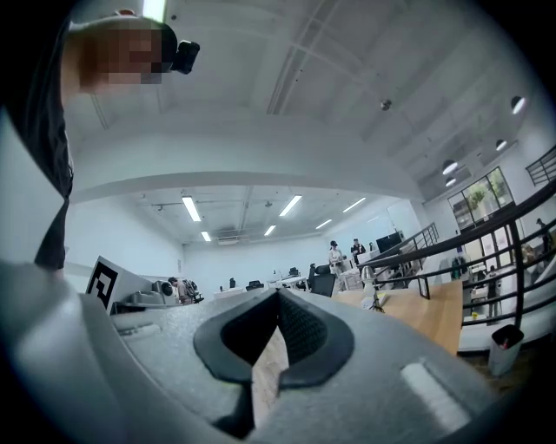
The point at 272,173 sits 51.3 in from the camera.
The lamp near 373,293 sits 17.4 in from the camera.
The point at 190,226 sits 177.2 in from the camera.
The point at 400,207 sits 154.6 in from the camera.
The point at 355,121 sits 87.4 in from the camera.
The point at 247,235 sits 237.2 in from the camera.
